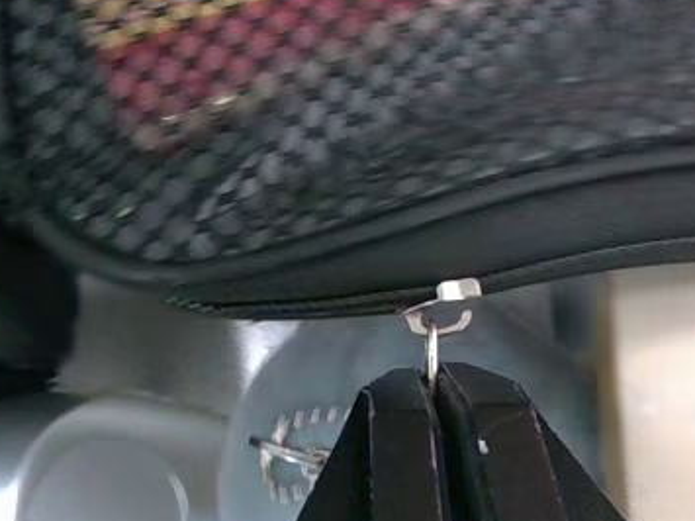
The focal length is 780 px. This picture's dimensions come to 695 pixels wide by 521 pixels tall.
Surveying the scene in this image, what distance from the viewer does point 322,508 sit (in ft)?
0.230

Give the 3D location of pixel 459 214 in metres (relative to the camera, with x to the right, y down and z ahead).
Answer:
(0.014, -0.006, 0.100)

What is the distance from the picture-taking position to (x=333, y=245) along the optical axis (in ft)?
0.345

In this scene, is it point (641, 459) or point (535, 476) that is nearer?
point (535, 476)

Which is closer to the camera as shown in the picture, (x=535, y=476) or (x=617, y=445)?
(x=535, y=476)

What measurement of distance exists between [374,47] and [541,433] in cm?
6.7

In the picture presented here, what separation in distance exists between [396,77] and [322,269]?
0.105 ft

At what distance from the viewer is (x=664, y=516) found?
118mm

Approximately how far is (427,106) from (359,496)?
0.061 metres

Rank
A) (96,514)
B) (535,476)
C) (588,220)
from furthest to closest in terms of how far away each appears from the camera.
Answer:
(96,514) > (588,220) > (535,476)

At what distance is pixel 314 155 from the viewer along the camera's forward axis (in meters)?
0.114

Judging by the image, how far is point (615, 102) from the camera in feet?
0.341

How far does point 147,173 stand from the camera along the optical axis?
0.123m

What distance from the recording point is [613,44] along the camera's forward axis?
0.114 m

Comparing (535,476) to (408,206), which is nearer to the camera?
(535,476)

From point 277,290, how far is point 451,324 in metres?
0.025

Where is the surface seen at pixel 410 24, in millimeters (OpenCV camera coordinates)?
(10, -36, 121)

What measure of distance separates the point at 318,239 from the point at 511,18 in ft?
0.150

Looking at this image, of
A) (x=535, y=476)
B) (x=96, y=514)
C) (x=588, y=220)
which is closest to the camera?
(x=535, y=476)

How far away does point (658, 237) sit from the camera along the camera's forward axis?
0.103 meters

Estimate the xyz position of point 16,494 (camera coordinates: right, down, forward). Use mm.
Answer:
(-94, 66, 211)

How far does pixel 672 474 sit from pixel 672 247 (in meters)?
0.039

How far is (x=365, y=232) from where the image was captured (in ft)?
0.340
